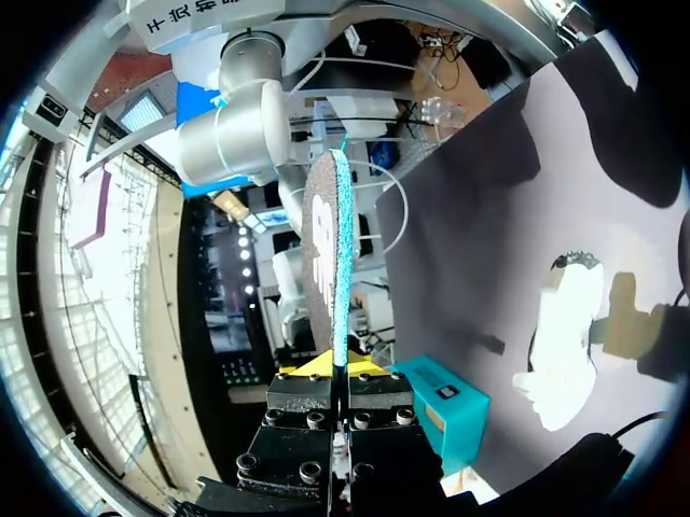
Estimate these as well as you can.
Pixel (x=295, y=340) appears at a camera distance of 0.34 meters.
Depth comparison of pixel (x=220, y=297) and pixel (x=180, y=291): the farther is pixel (x=220, y=297).
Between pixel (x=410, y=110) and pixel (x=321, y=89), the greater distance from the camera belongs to pixel (x=410, y=110).
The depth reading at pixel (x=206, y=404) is 4.13 meters.
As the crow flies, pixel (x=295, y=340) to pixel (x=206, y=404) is 6.07 meters.
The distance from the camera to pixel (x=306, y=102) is 2.47 meters.
